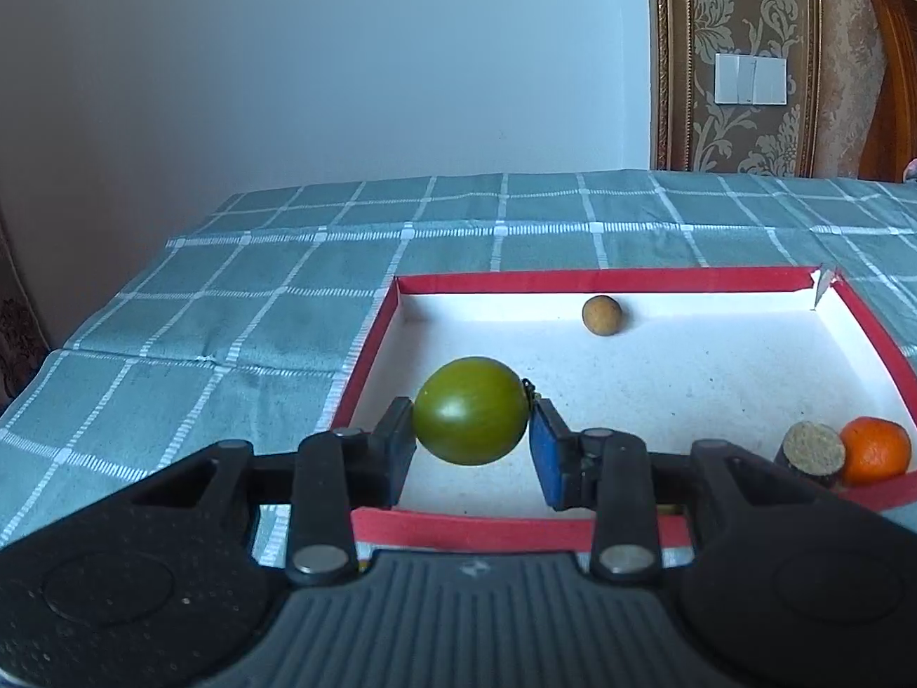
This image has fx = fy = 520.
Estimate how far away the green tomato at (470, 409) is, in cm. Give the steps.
Actual size ≈ 2.9 cm
Edges: (470, 357), (470, 465)
Size in pixels = 465 − 357 = 108 px
Distance from the camera = focal length × actual size ÷ size in pixels = 520 × 2.9 ÷ 108 = 14.0 cm
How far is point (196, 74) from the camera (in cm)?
70.5
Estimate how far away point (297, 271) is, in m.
0.451
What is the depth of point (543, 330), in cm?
33.9
